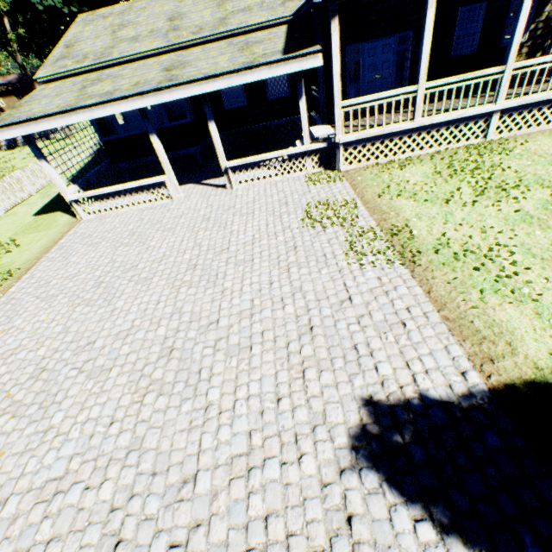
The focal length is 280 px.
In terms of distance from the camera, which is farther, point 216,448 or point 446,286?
point 446,286

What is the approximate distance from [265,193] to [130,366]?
6.76m

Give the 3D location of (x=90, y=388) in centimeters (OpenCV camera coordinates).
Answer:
(-310, 188, 461)

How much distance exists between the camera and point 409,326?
14.4ft

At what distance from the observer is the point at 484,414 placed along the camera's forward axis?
10.7ft

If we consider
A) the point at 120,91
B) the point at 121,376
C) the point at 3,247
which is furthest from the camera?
the point at 3,247

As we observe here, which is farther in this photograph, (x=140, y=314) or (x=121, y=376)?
(x=140, y=314)

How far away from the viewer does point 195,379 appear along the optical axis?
4.38 metres

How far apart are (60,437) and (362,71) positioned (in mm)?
14301

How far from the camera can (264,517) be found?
2928mm

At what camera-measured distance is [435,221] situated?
6.41m

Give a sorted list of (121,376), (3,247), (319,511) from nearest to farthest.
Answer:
(319,511) < (121,376) < (3,247)

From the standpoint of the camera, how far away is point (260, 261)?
6.48 meters

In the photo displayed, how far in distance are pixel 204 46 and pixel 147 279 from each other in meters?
9.24

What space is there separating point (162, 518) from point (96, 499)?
95cm

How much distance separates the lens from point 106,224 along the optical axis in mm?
9977

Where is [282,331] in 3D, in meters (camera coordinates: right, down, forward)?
(0.11, 0.96, 4.78)

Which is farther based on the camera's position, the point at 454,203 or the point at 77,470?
the point at 454,203

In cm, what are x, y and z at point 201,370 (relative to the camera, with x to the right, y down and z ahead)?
(-121, 153, 448)

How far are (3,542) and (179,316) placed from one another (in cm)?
350

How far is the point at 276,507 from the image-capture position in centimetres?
297

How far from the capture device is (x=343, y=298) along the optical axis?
5094mm

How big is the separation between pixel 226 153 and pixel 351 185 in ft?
25.8
